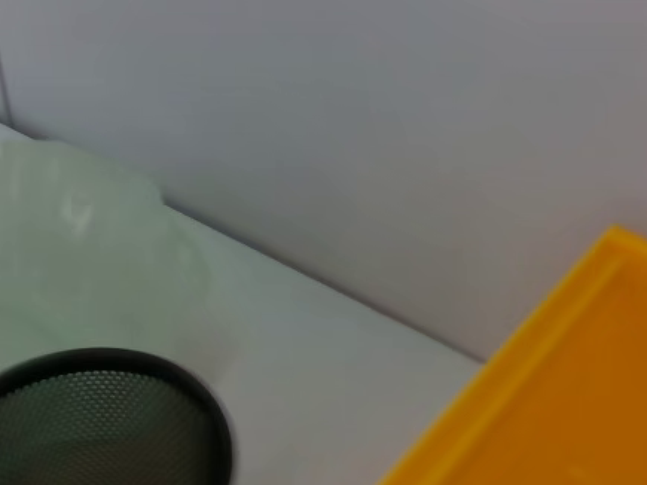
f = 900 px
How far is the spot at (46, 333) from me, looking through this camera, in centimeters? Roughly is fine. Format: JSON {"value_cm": 42}
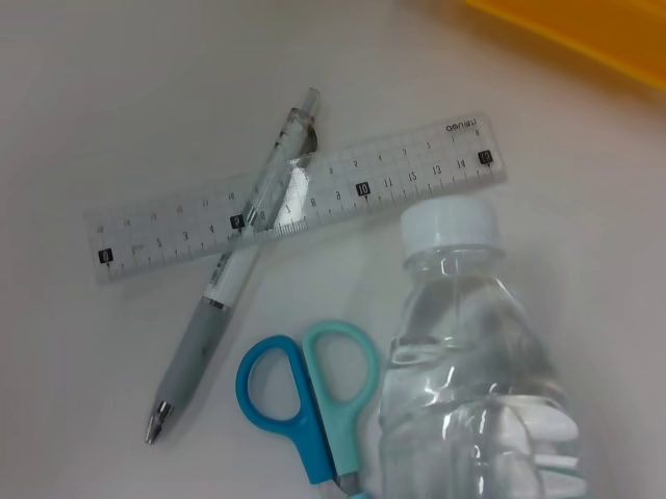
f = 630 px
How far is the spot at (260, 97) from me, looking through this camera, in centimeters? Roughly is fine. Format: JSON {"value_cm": 27}
